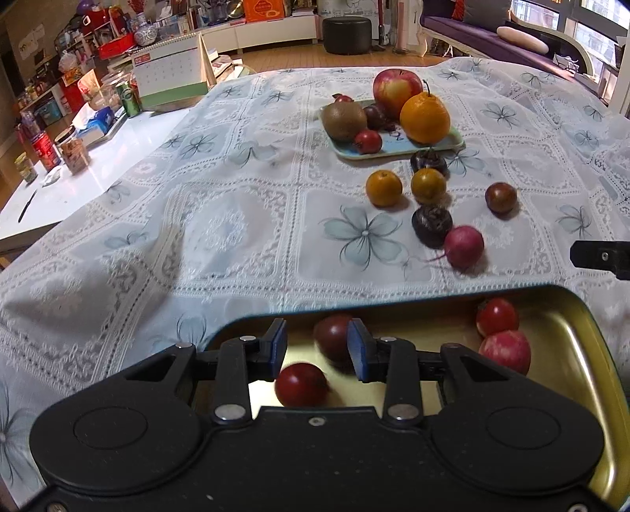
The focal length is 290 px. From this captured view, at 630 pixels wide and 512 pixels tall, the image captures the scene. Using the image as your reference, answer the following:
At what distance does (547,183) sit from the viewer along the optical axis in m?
0.29

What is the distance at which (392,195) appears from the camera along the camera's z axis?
0.936 feet

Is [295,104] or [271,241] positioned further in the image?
[295,104]

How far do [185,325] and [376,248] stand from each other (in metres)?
0.18

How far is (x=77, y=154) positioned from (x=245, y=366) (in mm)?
959

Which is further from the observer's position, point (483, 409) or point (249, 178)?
point (249, 178)

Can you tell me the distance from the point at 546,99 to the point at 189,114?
886 mm

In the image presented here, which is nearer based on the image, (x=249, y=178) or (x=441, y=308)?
(x=441, y=308)

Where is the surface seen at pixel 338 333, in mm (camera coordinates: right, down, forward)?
(13, 49, 185)

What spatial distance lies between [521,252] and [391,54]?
242.2 centimetres

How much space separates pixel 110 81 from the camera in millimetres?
792

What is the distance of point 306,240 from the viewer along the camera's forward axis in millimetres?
259

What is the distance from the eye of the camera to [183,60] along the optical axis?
2.161 ft

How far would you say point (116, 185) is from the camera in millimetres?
377

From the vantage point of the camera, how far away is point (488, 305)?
19.1 cm

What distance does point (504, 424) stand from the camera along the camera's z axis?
48 mm

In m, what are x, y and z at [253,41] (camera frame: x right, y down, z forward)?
(-0.598, -1.990, 2.127)

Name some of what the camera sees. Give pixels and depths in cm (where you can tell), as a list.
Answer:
- small red fruit (368, 141): 33.1 cm
- brown kiwi (343, 120): 34.0 cm
- gold-coloured metal tin tray (571, 347)
- large red apple (396, 91): 35.0 cm
